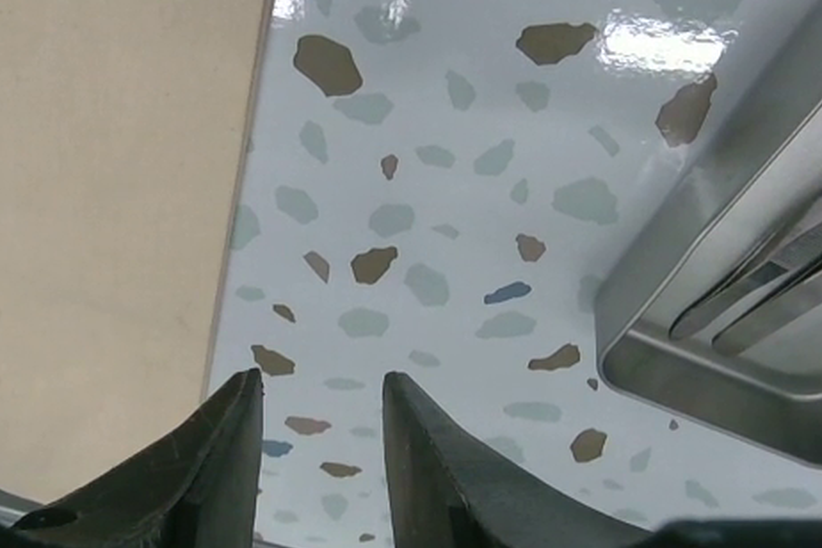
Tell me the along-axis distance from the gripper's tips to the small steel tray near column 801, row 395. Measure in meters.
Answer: The small steel tray near column 801, row 395: 0.040 meters.
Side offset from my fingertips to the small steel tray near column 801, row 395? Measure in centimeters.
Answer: Around 15.7 centimeters to the right.
